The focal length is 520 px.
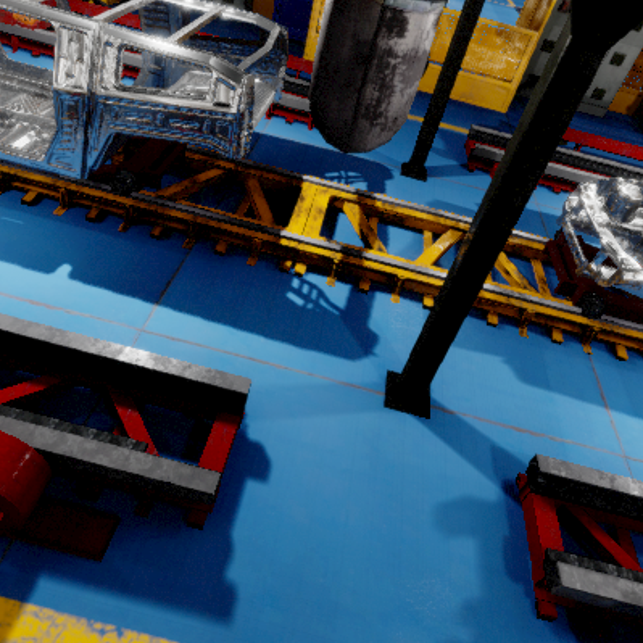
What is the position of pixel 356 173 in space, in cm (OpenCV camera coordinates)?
(48, -201, 671)

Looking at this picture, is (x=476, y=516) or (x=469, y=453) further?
(x=469, y=453)

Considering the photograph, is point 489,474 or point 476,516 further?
point 489,474

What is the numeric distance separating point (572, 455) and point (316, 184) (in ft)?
12.2

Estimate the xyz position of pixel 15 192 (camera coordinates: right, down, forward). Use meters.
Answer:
(-3.06, -1.30, 5.02)

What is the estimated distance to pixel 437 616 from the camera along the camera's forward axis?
10.5ft

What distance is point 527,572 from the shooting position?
3495mm

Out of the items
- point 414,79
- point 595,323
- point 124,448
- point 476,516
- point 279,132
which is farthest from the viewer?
point 279,132

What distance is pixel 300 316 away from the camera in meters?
4.65

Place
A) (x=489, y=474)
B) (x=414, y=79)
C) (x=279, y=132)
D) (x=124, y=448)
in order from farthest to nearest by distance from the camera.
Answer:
1. (x=279, y=132)
2. (x=489, y=474)
3. (x=124, y=448)
4. (x=414, y=79)

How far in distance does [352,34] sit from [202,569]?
9.49 ft

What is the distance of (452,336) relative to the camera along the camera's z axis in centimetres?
363

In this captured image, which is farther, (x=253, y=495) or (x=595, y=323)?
(x=595, y=323)

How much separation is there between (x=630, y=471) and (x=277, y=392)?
283 cm

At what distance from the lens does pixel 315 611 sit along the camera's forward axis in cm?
309

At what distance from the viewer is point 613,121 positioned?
10.6 m

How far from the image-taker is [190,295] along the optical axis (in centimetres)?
455

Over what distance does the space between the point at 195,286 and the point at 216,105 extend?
160 cm

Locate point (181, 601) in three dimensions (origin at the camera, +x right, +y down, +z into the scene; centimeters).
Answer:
(-75, 148, 298)

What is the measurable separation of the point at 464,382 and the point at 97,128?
3787 millimetres

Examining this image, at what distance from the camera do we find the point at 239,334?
4354 millimetres

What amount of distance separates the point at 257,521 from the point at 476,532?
4.75 ft

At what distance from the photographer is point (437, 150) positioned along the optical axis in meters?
7.74
